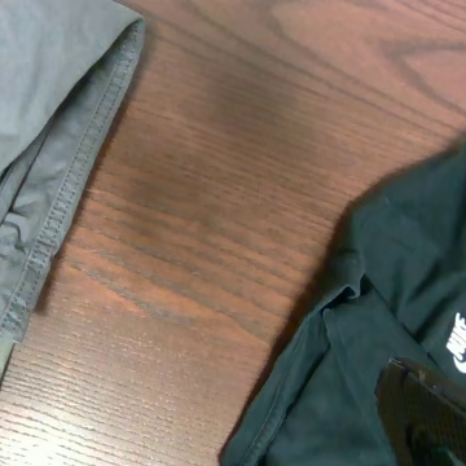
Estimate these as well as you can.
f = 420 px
From the camera's view, which way should the gripper move to reach the logo near (461, 344): left or right?
right

If I add a logo on one half, which half makes it overlap the logo near (461, 344), right or left?
right

